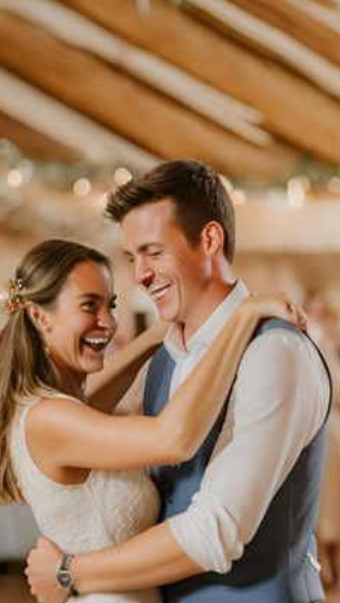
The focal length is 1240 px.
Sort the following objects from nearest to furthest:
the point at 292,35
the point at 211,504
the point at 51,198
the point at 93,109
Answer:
the point at 211,504 → the point at 292,35 → the point at 93,109 → the point at 51,198

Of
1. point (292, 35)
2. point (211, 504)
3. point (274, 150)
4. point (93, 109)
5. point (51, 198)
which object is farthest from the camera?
point (51, 198)

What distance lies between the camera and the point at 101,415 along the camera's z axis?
6.48 feet

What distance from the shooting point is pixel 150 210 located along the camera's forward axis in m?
2.04

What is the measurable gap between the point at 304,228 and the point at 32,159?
7.06 feet

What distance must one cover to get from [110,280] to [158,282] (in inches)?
4.2

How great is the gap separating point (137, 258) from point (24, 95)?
447cm

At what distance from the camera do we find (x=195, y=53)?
329 centimetres

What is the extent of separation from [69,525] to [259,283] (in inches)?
290

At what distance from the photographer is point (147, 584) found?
197 centimetres

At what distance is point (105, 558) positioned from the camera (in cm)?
199

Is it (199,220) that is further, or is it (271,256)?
(271,256)

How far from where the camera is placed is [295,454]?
1.97 meters

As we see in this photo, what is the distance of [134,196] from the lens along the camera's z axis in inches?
80.7

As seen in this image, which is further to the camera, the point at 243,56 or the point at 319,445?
the point at 243,56

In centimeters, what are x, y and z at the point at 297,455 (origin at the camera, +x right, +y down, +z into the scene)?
(20, 25, 198)

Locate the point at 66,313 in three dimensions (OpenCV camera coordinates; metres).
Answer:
(-0.18, 0.02, 2.09)

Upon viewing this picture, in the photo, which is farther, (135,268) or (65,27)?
(65,27)

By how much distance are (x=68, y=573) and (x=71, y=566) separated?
15 millimetres

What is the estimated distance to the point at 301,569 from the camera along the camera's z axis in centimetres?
204

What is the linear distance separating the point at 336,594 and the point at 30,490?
13.9 ft

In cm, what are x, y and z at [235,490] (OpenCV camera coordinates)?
(10, 29, 189)

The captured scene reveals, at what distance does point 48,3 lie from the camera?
3.29m
